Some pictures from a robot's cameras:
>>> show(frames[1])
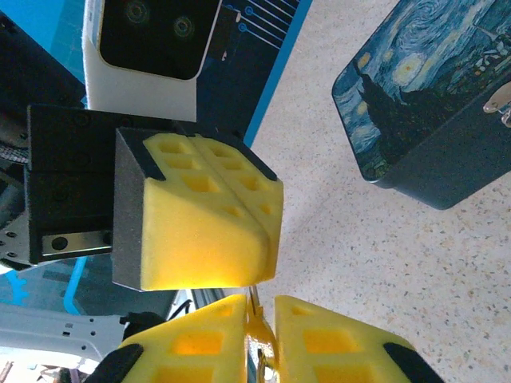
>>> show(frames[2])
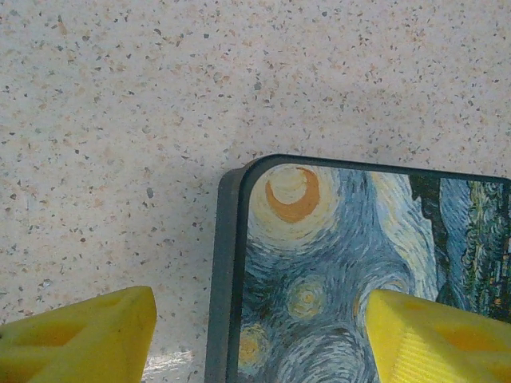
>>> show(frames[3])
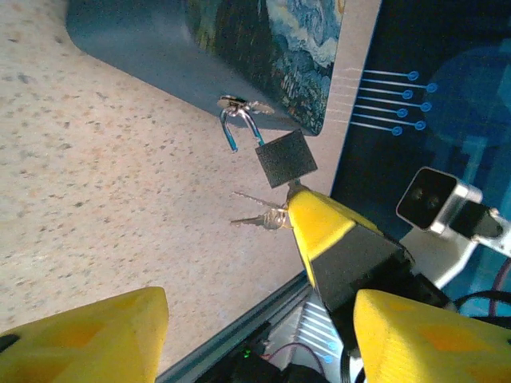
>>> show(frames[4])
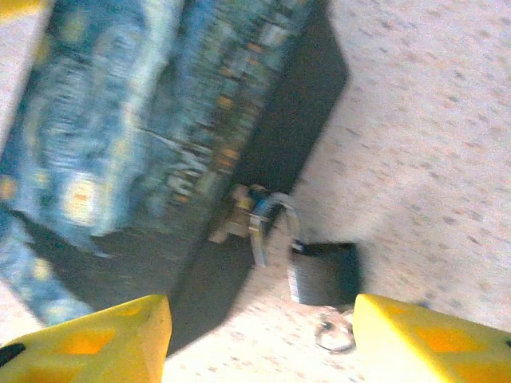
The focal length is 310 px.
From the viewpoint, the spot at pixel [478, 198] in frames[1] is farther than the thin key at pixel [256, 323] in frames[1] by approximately 5in.
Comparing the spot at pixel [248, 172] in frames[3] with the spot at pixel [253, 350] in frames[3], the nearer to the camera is the spot at pixel [248, 172] in frames[3].
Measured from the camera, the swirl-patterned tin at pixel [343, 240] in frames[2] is 4in away.
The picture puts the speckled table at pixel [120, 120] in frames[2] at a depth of 6in.
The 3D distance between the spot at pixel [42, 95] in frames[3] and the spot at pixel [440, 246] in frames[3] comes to 10in.
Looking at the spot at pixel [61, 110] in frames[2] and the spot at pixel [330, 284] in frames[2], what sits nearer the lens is the spot at pixel [330, 284] in frames[2].
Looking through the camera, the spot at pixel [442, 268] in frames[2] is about 5in away.
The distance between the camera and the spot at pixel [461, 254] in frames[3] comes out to 8in.
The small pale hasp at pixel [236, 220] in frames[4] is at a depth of 5in.
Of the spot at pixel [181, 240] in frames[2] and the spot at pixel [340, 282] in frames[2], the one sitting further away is the spot at pixel [181, 240] in frames[2].
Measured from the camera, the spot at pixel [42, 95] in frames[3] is 6in away.
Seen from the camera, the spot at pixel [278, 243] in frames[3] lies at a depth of 19in.
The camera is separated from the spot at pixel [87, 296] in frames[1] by 28in.
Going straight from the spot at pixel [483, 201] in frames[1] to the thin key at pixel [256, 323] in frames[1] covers 8in.
